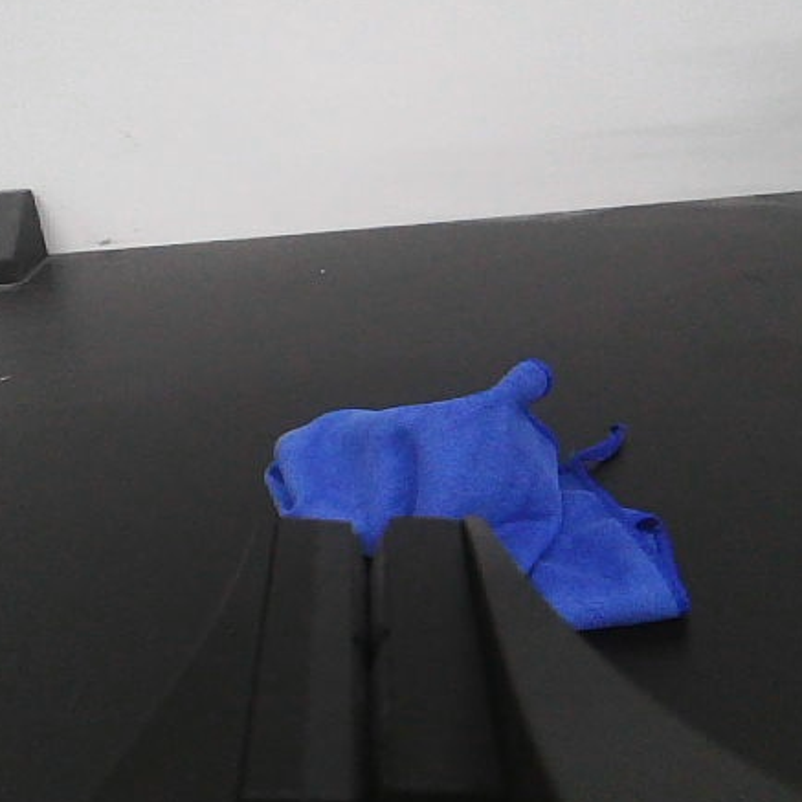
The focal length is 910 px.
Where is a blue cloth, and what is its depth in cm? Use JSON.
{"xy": [465, 456], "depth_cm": 36.4}
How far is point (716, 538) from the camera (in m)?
0.414
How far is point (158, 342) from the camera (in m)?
0.677
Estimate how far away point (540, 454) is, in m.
0.378
